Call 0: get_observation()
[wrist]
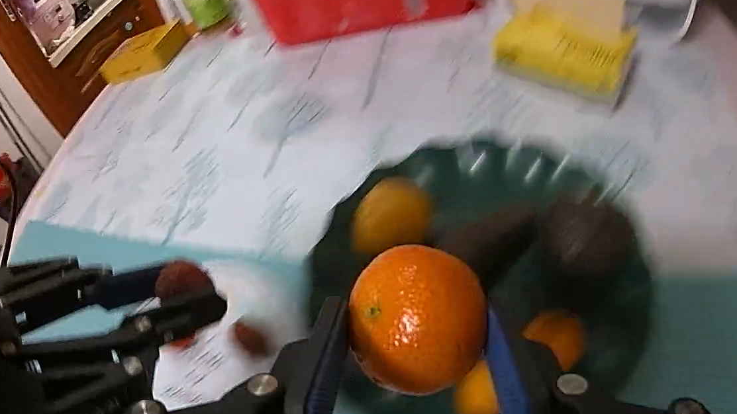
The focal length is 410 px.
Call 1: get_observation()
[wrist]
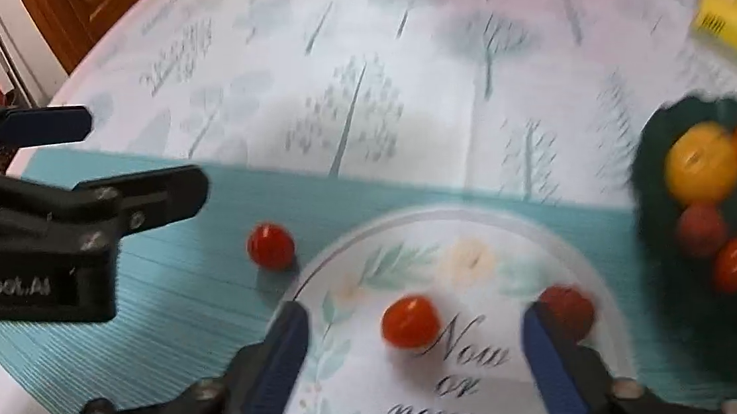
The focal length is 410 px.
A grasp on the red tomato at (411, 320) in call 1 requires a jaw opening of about 2.9 cm.
